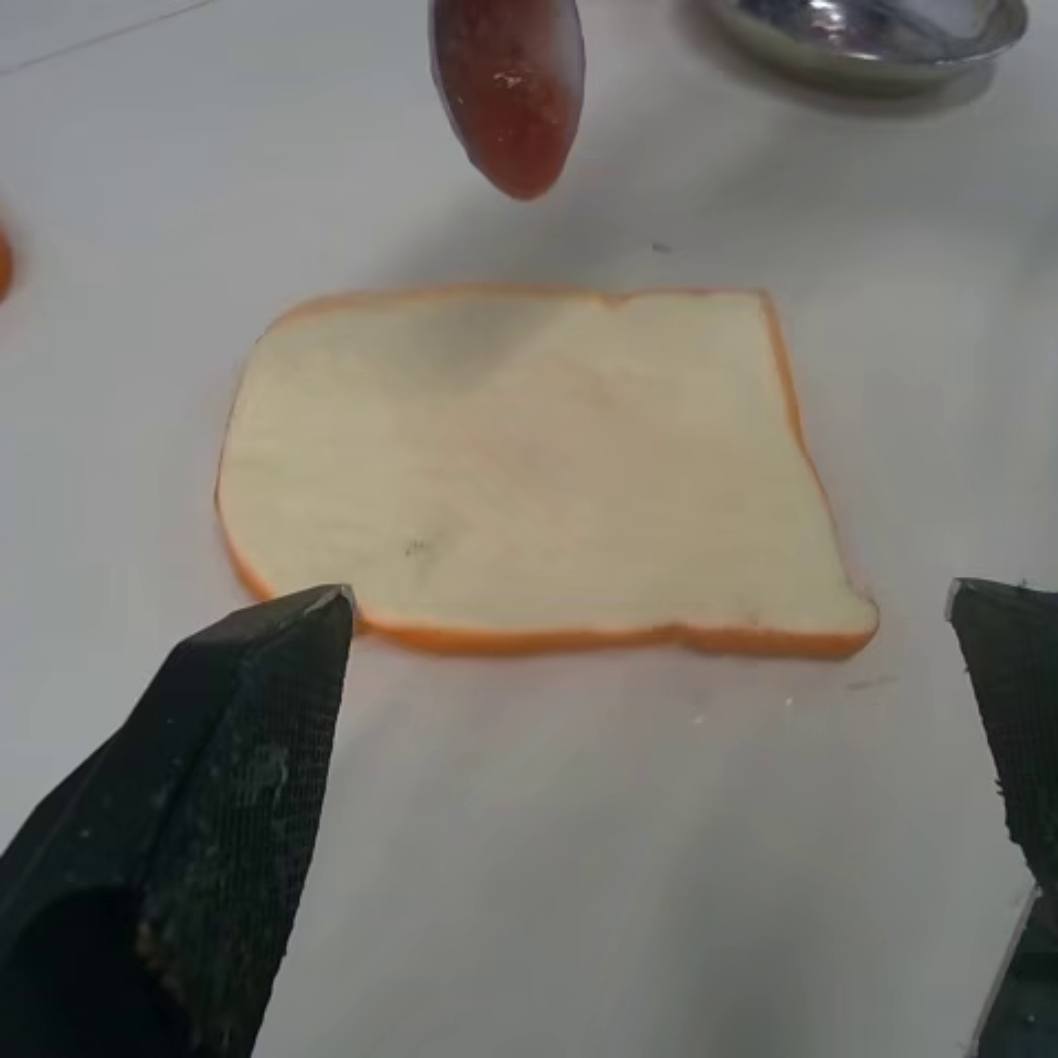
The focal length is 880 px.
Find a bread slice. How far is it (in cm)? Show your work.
Pixel: (536, 474)
Edge pixels: (219, 467), (814, 471)
Apparent size = √((814 - 219)² + (471 - 467)²) = 595 px
Actual size ≈ 13.4 cm
Depth = focal length × actual size / apparent size = 880 × 13.4 / 595 = 19.8 cm
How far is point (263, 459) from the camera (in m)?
0.190
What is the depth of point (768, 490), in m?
0.201
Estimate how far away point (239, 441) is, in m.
0.192
